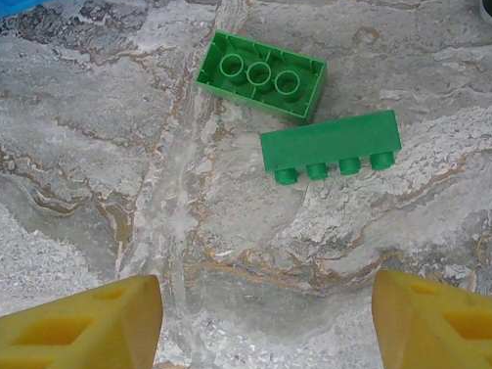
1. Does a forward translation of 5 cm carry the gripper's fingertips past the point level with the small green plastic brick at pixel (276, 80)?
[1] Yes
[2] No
[2]
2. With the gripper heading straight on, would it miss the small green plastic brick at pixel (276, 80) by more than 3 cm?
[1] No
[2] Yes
[1]
